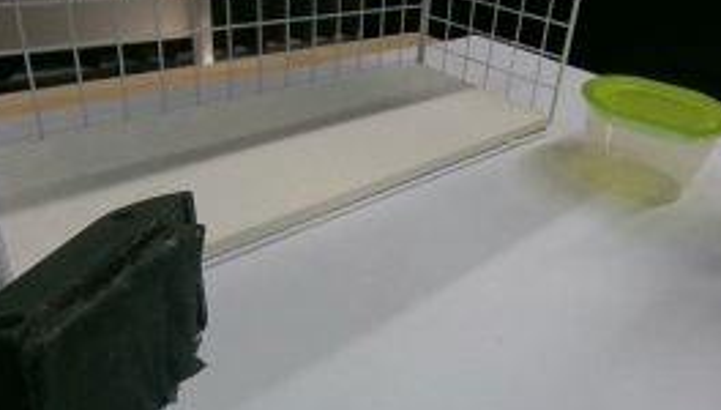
1. what depth is the tub at
(Unit: cm) Answer in JSON.
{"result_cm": 36.6}
2. Let me know the depth of the spot at (370,373). (Unit: cm) Answer in JSON.
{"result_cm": 24.9}
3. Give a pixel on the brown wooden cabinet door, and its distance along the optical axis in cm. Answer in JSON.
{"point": null, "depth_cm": null}
4. Where along the depth axis is the spot at (299,277), counting from the camera (cm)? Answer in JSON.
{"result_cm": 30.2}
